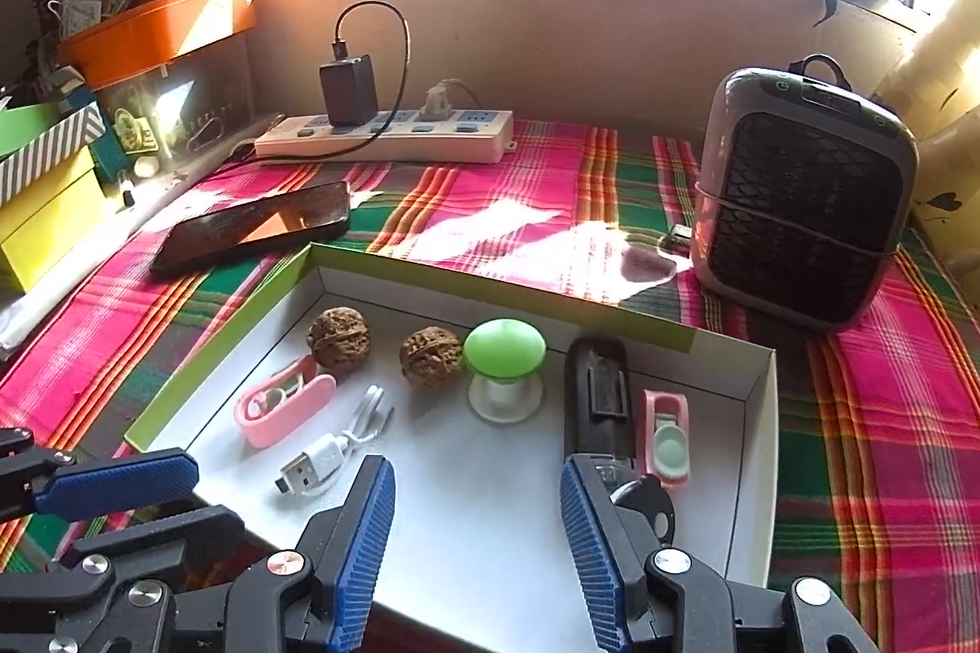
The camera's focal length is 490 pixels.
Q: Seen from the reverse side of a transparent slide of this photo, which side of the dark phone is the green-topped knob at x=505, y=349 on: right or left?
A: Left
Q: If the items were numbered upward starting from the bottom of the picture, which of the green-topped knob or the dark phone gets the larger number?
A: The dark phone
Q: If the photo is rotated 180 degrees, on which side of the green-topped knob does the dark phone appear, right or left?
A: Right
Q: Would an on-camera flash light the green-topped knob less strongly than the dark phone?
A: No
